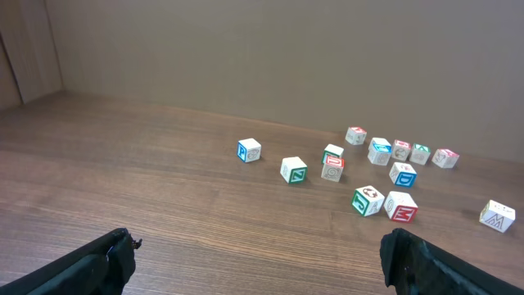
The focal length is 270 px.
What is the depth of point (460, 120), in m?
0.57
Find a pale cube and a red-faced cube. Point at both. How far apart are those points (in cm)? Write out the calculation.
Pale cube: at (497, 214), depth: about 38.5 cm
Red-faced cube: at (401, 207), depth: about 37.3 cm
Difference in the image plane: about 14.8 cm
Depth difference = 38.5 - 37.3 = 1.2 cm
Straight-line distance = sqrt(difference in the image plane^2 + depth difference^2) = sqrt(14.8^2 + 1.2^2) = 14.8 cm
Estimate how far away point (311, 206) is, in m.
0.39
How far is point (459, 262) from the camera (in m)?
0.07
